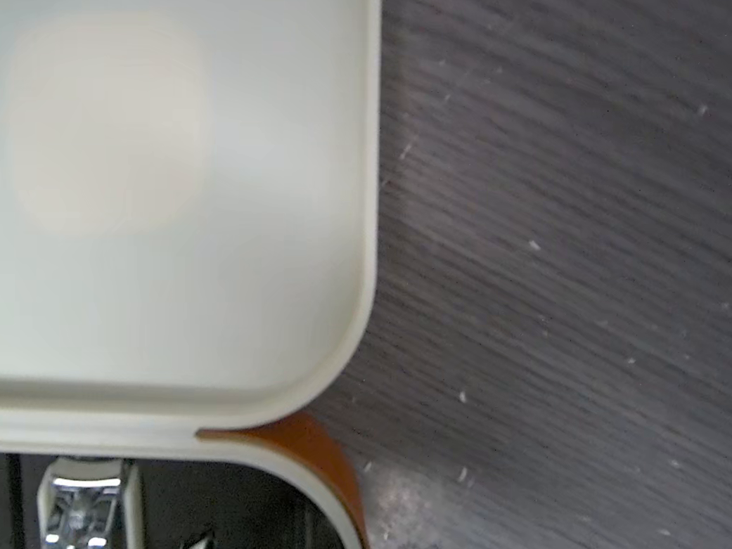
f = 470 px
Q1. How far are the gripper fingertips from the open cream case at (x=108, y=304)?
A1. 5.8 centimeters

